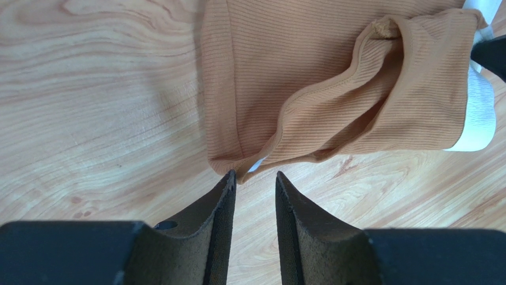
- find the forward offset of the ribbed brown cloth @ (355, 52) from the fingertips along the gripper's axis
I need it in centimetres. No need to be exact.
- 7 cm.
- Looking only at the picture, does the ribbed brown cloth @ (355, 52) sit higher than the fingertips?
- Yes.
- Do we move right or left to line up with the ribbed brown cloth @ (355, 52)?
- Right.
